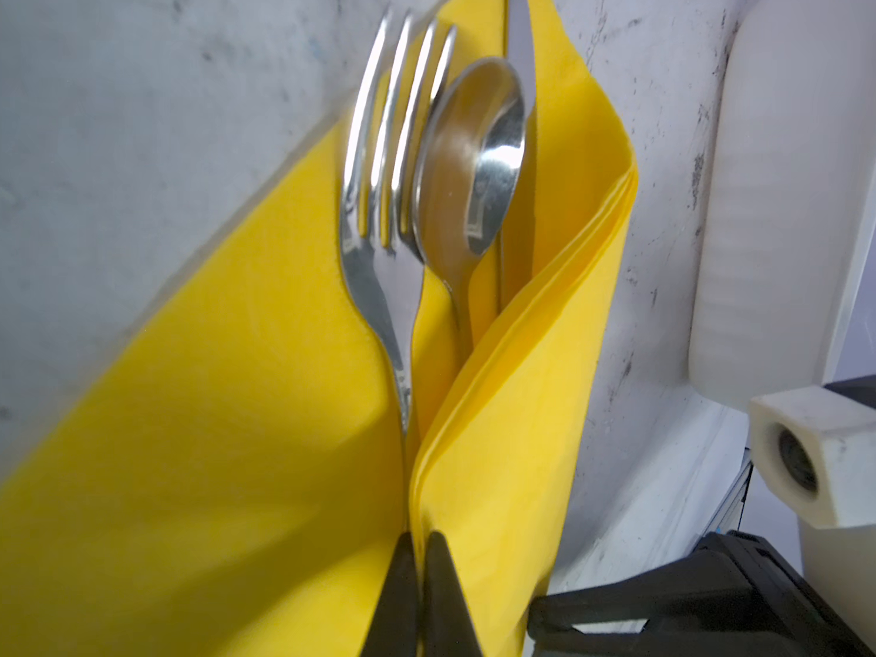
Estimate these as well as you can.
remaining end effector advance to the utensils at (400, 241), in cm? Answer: 3.0
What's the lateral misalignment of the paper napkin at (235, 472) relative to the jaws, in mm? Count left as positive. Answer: 36
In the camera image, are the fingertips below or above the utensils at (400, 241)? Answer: below
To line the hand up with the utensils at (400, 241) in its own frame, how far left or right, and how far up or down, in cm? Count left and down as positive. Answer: (0.4, -6.4)
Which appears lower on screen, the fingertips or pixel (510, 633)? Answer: pixel (510, 633)
